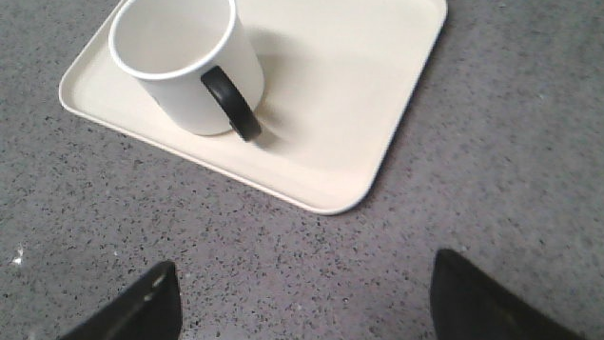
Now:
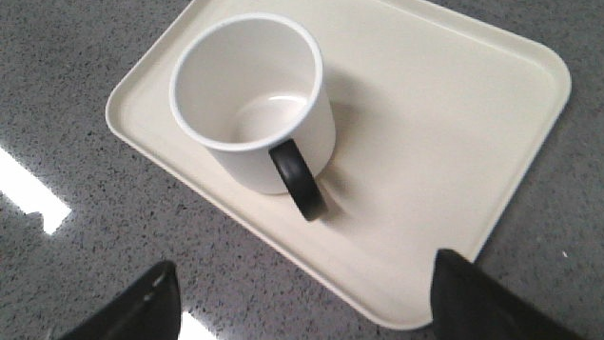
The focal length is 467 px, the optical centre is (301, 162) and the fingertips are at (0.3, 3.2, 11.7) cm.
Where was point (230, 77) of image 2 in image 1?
[164, 36]
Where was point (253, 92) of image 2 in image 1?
[185, 49]
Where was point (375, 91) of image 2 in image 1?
[293, 40]
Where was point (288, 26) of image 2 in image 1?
out of view
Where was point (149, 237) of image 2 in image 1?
[112, 191]
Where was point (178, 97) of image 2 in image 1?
[118, 46]
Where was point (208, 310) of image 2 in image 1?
[172, 237]
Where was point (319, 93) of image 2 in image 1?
[235, 23]
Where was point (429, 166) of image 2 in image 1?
[343, 90]
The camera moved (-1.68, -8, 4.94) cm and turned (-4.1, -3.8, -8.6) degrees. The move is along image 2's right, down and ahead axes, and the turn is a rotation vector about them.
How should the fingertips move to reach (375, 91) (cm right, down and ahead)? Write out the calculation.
Same point in image 1: (293, 40)
Lens distortion: small
Without the rotation = (293, 40) rotated by (4.1, 3.8, 8.6) degrees = (345, 6)
Parallax in y = 6 - 91 = -85 px
Pixels from centre = 6 - 162 = -156 px
Depth = (focal length * move down - pixels from centre * move ahead) / parallax = (467 * (-8) - (-156) * 4.94) / (-85) = (-3736 - (-770.64)) / (-85) = -2965.36 / (-85) = 34.9 cm
Right of the camera = (x - centre x) * depth / focal length = (375 - 301) * 34.9 / 467 = 5.5 cm
Down from the camera = (y - centre y) * depth / focal length = (91 - 162) * 34.9 / 467 = -5.3 cm
Offset = (right, down, depth) - fingertips = (5.5, -5.3, 34.9) - (0.3, 3.2, 11.7) = (5.2, -8.5, 23.2) cm
Between the fingers? no
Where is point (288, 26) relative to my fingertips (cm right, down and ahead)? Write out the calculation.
Same point in image 1: out of view, so can't triangulate
Estimated depth: about 28.2 cm
Right of the camera = (x - centre x) * depth / focal length = (288 - 301) * 28.2 / 467 = -0.8 cm
Down from the camera = (y - centre y) * depth / focal length = (26 - 162) * 28.2 / 467 = -8.2 cm
Offset = (right, down, depth) - fingertips = (-0.8, -8.2, 28.2) - (0.3, 3.2, 11.7) = (-1.1, -11.4, 16.5) cm
Between the fingers? no
